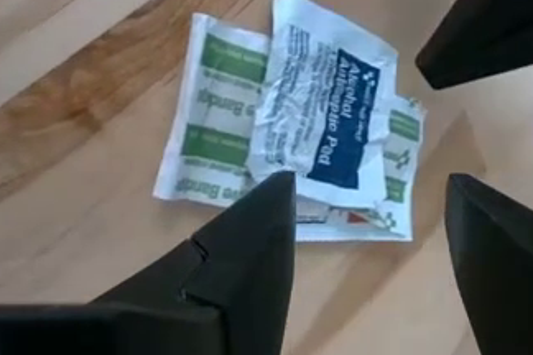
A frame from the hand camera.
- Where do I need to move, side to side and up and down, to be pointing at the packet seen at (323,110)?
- 0.010 m to the left, then 0.006 m up
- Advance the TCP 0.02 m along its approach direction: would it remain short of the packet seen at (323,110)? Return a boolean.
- true
